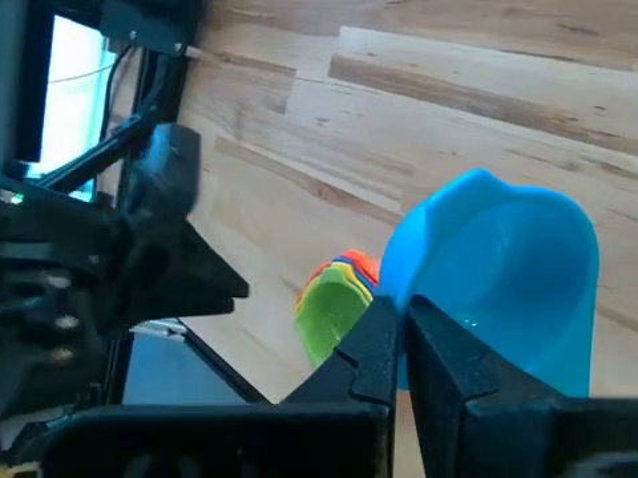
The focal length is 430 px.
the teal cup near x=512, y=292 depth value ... 134 mm
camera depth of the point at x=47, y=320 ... 197 mm
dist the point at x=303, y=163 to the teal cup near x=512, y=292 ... 296 mm
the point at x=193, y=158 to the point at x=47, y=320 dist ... 96 mm
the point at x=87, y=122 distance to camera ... 724 mm
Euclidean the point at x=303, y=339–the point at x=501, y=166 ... 186 mm
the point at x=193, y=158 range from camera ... 221 mm
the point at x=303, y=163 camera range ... 407 mm
